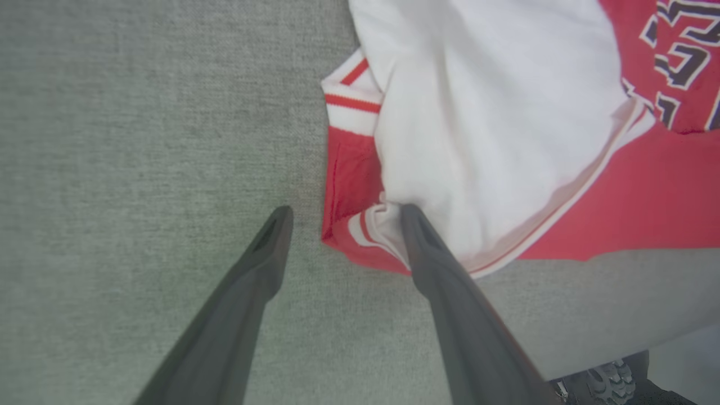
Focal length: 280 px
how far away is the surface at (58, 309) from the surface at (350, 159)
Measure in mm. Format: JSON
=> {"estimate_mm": 126}
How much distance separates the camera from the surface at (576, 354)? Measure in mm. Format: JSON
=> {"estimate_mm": 169}
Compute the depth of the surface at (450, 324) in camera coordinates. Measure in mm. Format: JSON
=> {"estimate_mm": 64}
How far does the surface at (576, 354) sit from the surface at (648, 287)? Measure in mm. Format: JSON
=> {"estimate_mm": 68}
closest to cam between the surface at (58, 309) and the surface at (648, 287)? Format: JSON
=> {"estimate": "surface at (58, 309)"}
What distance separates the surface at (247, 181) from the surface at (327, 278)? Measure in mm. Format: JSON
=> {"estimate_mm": 53}
